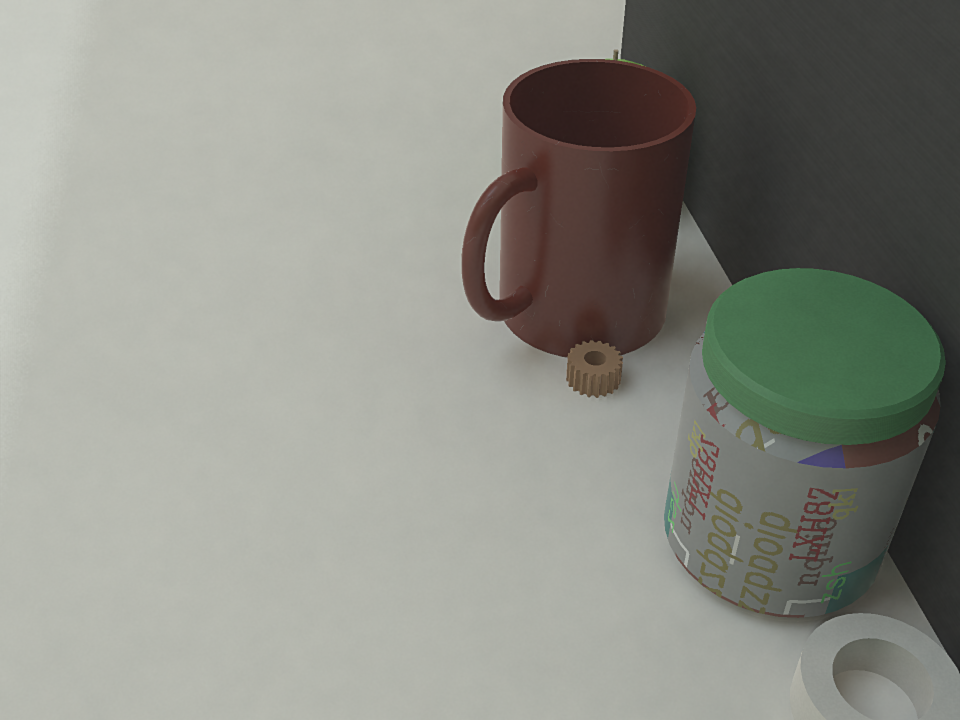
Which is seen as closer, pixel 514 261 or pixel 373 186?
pixel 514 261

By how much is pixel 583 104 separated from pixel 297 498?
0.731 ft

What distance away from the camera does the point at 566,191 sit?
0.447 metres

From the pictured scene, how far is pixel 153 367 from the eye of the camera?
0.499 meters

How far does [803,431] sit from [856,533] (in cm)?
5.1

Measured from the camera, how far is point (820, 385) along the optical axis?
13.23 inches

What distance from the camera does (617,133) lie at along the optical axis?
1.677ft

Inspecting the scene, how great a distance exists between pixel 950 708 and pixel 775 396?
117 millimetres

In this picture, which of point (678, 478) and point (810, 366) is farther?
point (678, 478)

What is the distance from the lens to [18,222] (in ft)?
1.928

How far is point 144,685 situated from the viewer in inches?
14.73

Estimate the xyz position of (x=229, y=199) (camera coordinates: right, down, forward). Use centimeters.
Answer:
(-14.0, -8.9, 60.5)

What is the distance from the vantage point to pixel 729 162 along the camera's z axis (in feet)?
1.742

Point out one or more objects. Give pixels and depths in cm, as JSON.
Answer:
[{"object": "jar", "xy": [800, 439], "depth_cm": 33.9}]

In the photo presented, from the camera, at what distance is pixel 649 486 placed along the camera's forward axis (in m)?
0.444

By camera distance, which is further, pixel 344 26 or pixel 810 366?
pixel 344 26

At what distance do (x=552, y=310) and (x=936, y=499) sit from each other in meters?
0.182

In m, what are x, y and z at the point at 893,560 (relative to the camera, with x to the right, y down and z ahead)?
(0.158, 0.077, 0.415)
